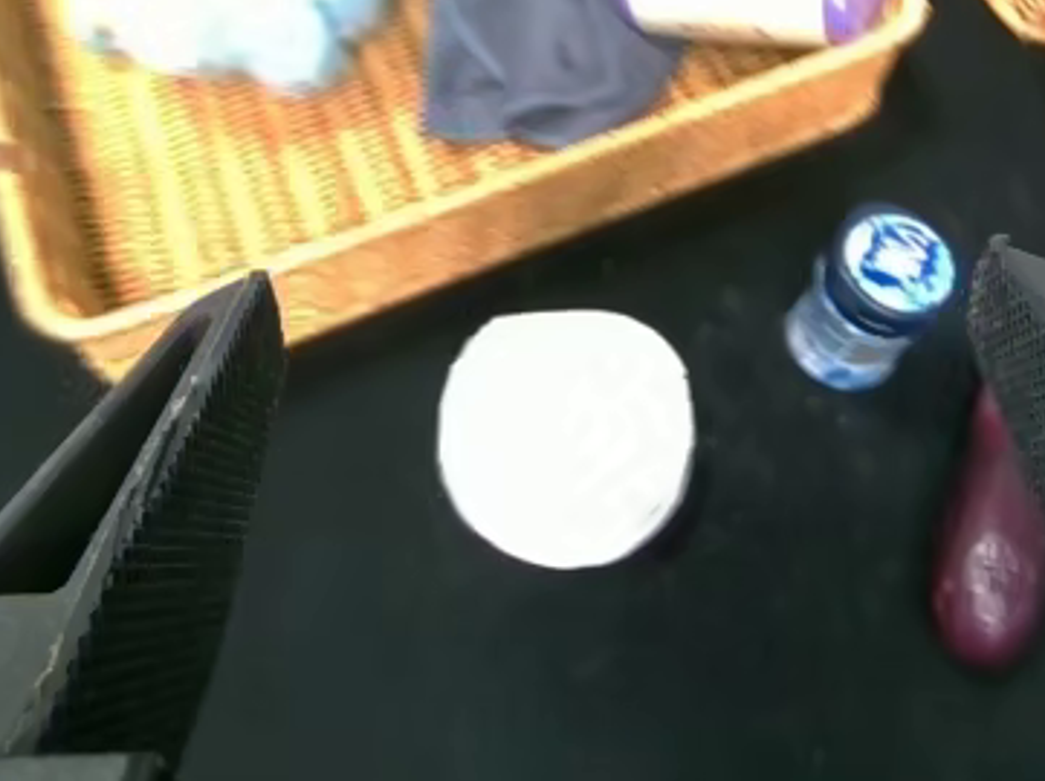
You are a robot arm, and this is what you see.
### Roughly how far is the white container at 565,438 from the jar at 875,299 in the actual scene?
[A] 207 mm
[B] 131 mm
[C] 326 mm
[B] 131 mm

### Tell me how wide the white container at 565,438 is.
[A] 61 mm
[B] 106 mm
[B] 106 mm

